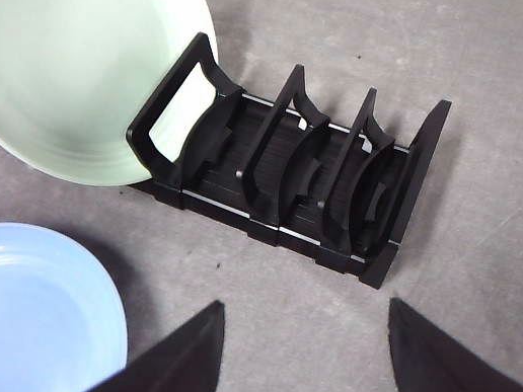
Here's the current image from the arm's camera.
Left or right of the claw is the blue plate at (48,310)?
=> left
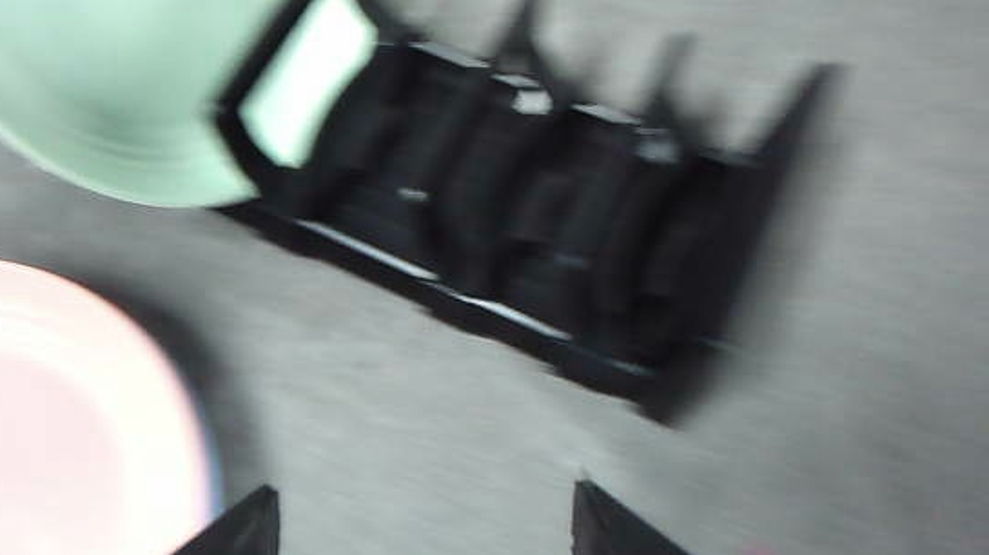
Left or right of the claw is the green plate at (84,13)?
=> left
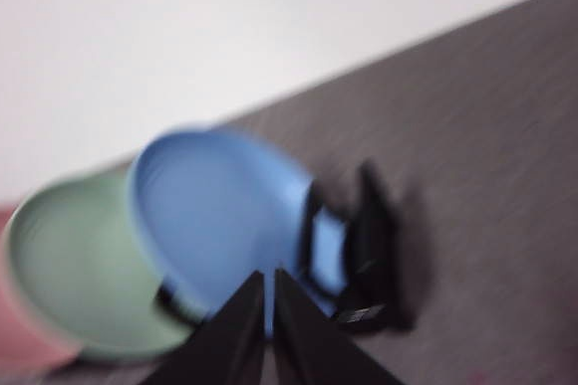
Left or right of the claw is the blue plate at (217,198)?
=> left
